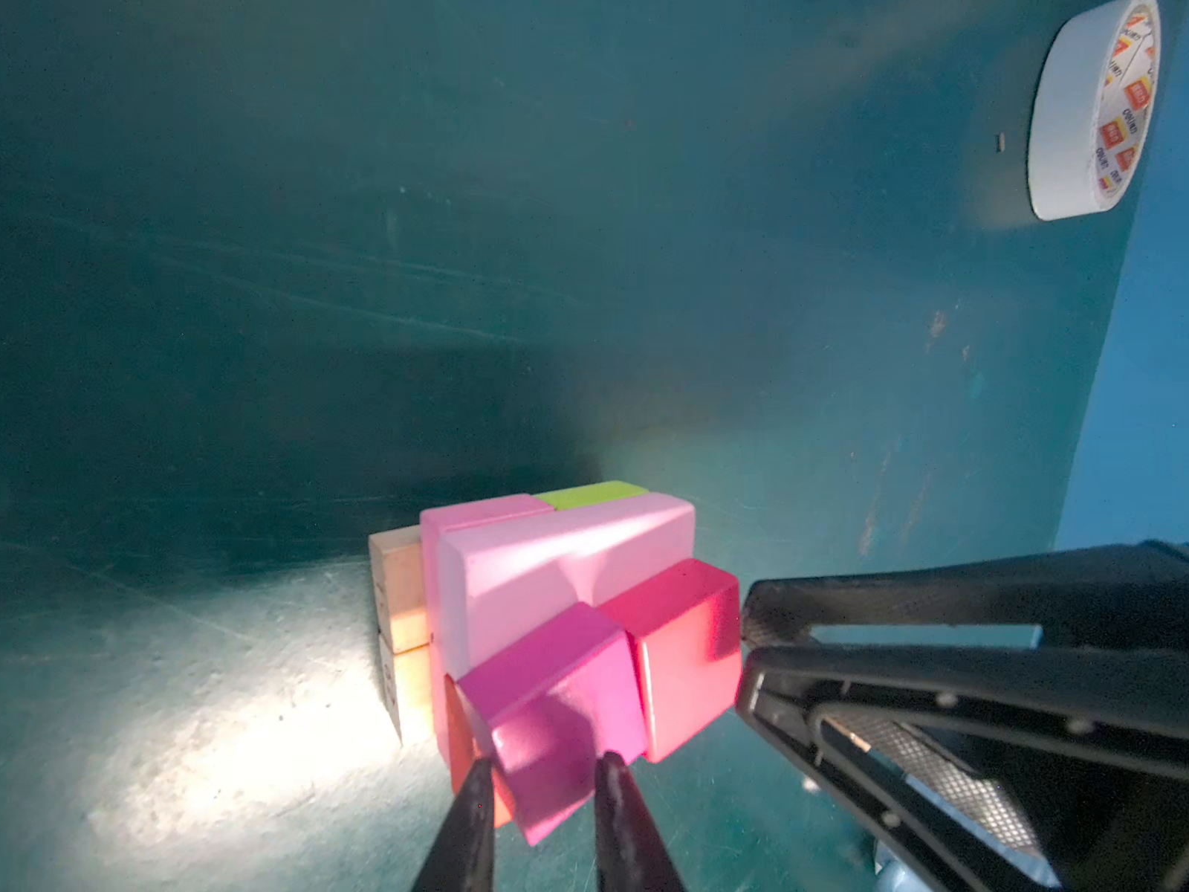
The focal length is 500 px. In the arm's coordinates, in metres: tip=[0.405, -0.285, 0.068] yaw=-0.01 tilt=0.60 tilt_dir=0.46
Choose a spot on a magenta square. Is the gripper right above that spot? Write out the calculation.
Magenta square: at (551, 725)
Spot straight below the gripper: (541, 774)
Offset right in the picture ≈ 0.001 m
Offset up in the picture ≈ 0.010 m
Picture right, in the arm's axes = (cos(yaw), sin(yaw)) = (cos(-0.01), sin(-0.01)) = (1.000, -0.010)
Picture up, in the arm's axes = (-sin(yaw), cos(yaw)) = (0.010, 1.000)
Move = offset right × picture right + offset up × picture up = 0.001 × (1.000, -0.010) + 0.010 × (0.010, 1.000) = (0.001, 0.010) m
Goal = tip + move = (0.405, -0.285) + (0.001, 0.010) = (0.406, -0.275) m
Length of the move = √(0.001² + 0.010²) = 0.010 m
Lined up (within 0.02 m)? 0.010 < 0.02, so yes
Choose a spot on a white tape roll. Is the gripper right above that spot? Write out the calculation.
White tape roll: at (1091, 116)
Spot straight below the gripper: (541, 774)
Offset right in the picture ≈ 0.326 m
Offset up in the picture ≈ 0.183 m
Picture right, in the arm's axes = (cos(yaw), sin(yaw)) = (cos(-0.01), sin(-0.01)) = (1.000, -0.010)
Picture up, in the arm's axes = (-sin(yaw), cos(yaw)) = (0.010, 1.000)
Move = offset right × picture right + offset up × picture up = 0.326 × (1.000, -0.010) + 0.183 × (0.010, 1.000) = (0.328, 0.180) m
Goal = tip + move = (0.405, -0.285) + (0.328, 0.180) = (0.733, -0.105) m
Length of the move = √(0.328² + 0.180²) = 0.374 m
Lined up (within 0.02 m)? 0.374 ≥ 0.02, so no
